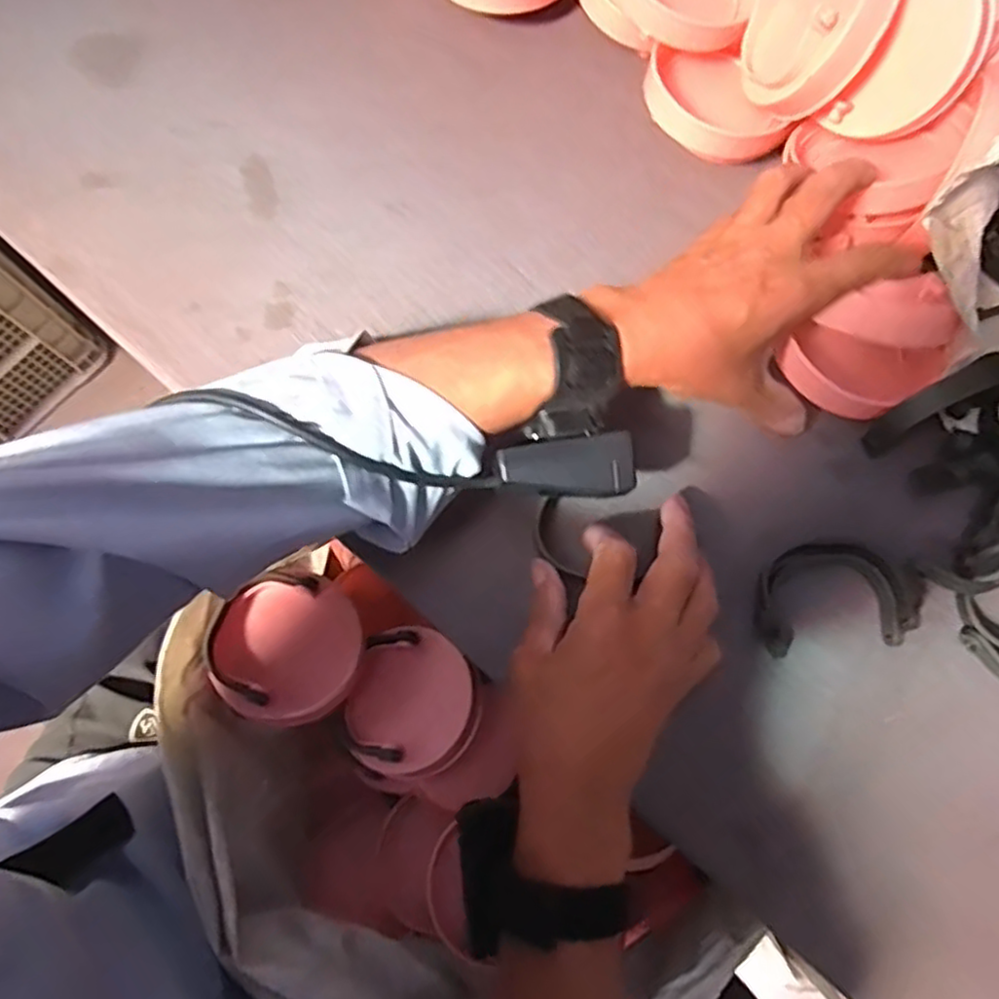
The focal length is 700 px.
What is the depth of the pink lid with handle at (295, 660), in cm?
44.1
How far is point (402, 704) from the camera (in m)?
0.443
